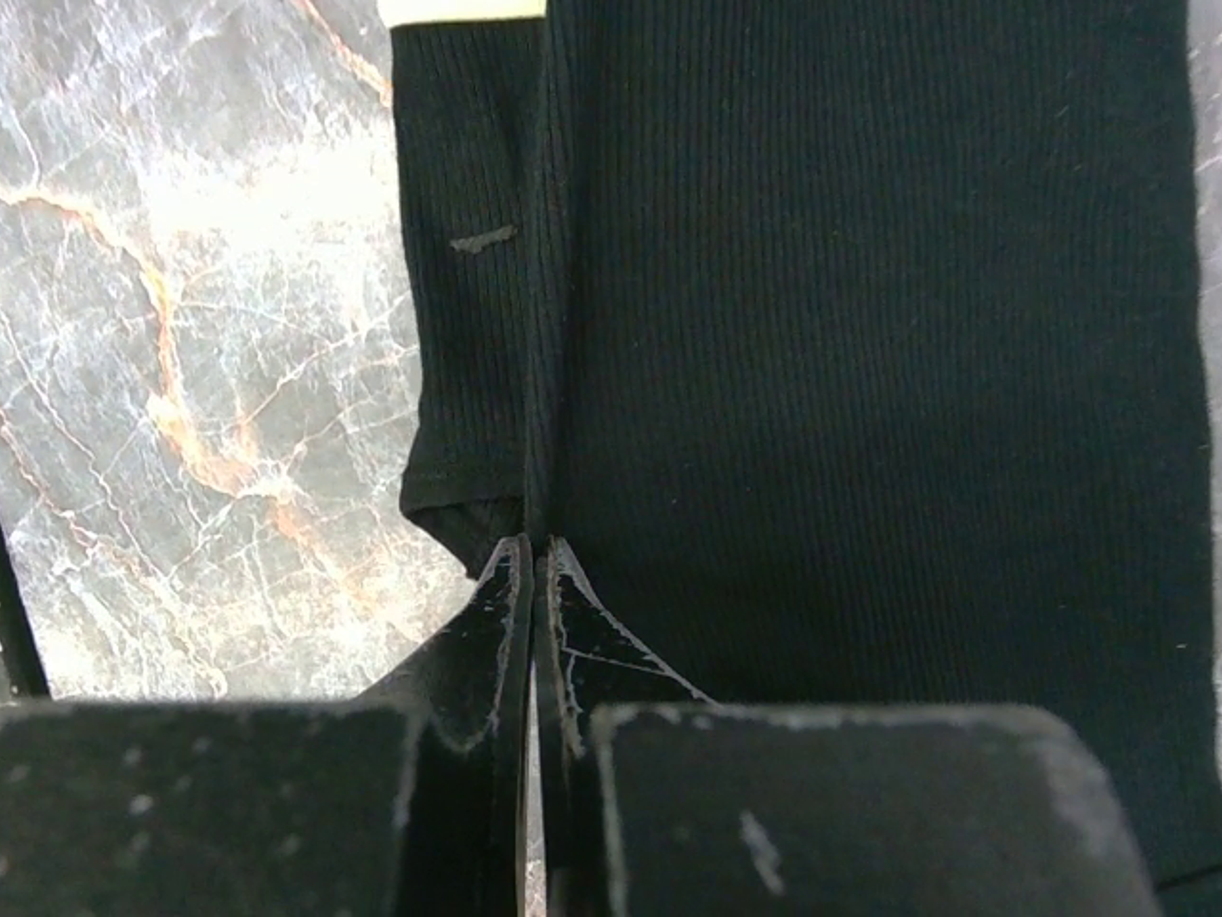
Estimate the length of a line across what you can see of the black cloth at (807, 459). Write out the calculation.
Real size ≈ 15.7 cm
Endpoints: (406, 468), (1208, 451)
Size in the image = √((1208 - 406)² + (468 - 451)²) = 802 px
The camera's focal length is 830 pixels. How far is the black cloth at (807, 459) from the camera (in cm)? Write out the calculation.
Distance from the camera = focal length · real size / size in the image = 830 · 15.7 / 802 = 16.2 cm
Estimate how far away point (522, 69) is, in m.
0.158
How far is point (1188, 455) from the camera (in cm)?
15.8
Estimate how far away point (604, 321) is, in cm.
15.8
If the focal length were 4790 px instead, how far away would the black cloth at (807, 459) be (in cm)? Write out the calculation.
Distance from the camera = focal length · real size / size in the image = 4790 · 15.7 / 802 = 93.8 cm
